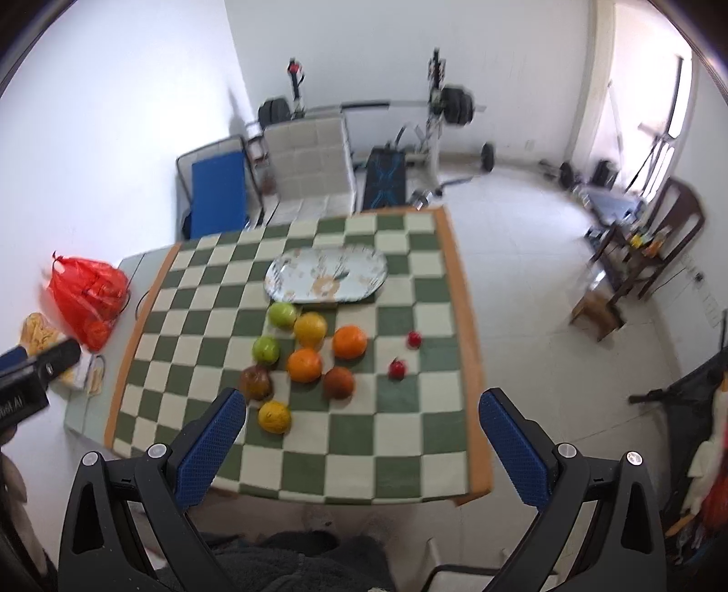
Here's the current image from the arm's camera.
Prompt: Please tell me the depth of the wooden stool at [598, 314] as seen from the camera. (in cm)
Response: 109.4 centimeters or so.

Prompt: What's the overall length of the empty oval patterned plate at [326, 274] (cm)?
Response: Estimated 28.0 centimeters.

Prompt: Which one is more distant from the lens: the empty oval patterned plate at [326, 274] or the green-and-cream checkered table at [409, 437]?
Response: The empty oval patterned plate is deeper.

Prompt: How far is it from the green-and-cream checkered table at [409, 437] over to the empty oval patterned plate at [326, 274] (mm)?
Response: ~391 millimeters

